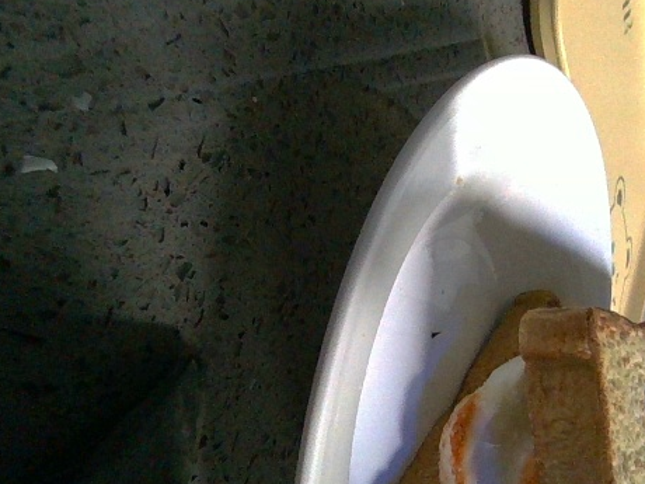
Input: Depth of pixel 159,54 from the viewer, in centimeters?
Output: 9.5 cm
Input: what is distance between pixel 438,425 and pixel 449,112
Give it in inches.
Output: 3.9 in
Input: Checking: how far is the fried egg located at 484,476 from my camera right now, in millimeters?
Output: 145 mm
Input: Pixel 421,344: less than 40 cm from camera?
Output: Yes
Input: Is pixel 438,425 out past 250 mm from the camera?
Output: No
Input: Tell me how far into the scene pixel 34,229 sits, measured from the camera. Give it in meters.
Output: 0.082 m
